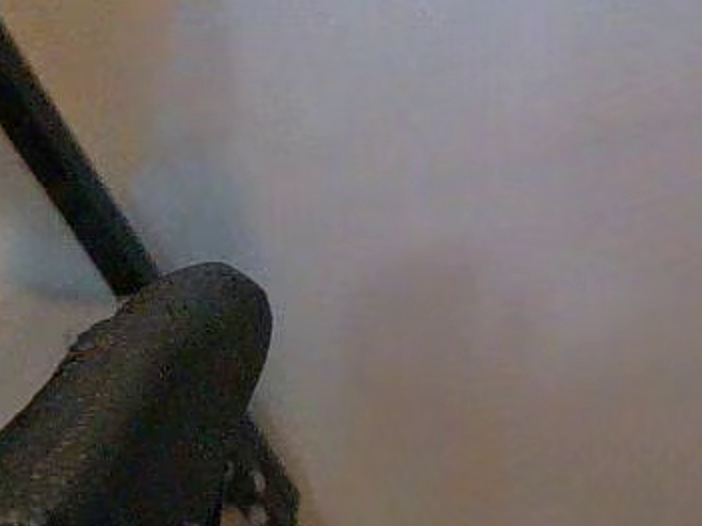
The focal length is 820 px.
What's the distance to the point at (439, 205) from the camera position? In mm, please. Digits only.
508

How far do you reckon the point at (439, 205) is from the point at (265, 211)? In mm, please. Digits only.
109

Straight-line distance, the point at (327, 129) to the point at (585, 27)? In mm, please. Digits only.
159

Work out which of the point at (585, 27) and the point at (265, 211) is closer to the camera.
point at (585, 27)

